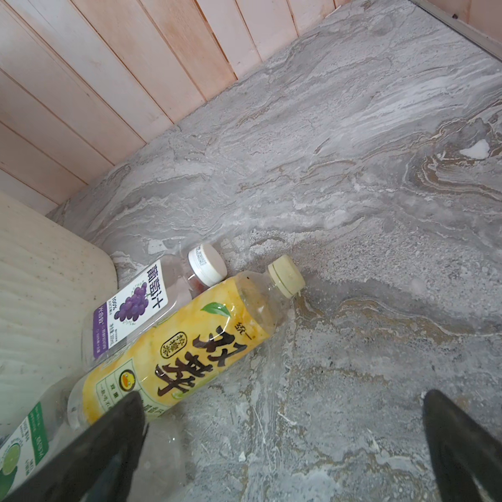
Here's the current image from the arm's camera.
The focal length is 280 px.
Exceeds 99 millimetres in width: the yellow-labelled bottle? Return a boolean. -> False
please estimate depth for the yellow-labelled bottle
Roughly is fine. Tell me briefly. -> 208 millimetres or so.
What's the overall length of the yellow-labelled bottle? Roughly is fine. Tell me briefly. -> 210 millimetres, roughly.
